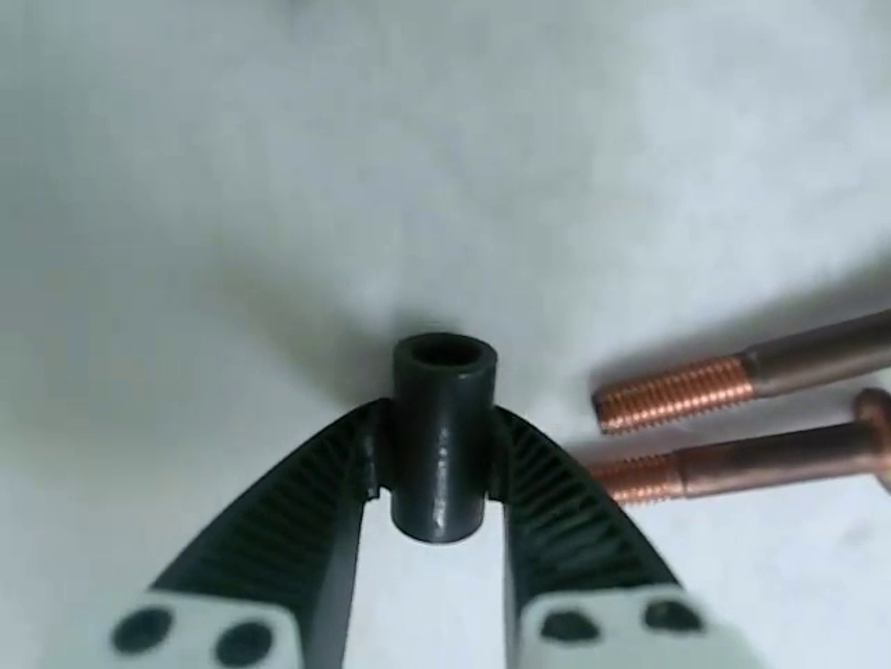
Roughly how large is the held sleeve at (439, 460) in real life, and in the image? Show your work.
Real size ≈ 4.4 cm
Endpoints: (436, 543), (446, 333)
Size in the image = √((446 - 436)² + (543 - 333)²) = 210 px
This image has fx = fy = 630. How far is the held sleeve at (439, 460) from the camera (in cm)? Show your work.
Distance = focal length × real size / size in the image = 630 × 4.4 / 210 = 13.2 cm
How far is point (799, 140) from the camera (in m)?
0.11
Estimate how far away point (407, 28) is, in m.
0.11
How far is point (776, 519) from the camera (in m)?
0.15
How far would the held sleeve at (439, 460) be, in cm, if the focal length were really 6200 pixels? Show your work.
Distance = focal length × real size / size in the image = 6200 × 4.4 / 210 = 129.9 cm
